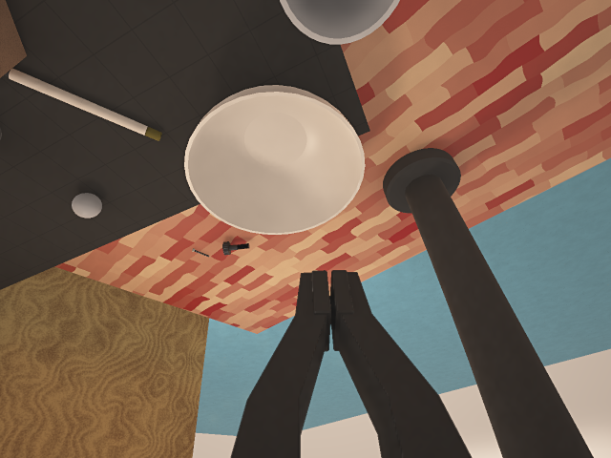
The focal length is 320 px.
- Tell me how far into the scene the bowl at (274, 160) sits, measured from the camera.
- 360 millimetres
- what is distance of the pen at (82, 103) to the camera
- 290 millimetres
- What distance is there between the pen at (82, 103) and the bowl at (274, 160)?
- 184 millimetres
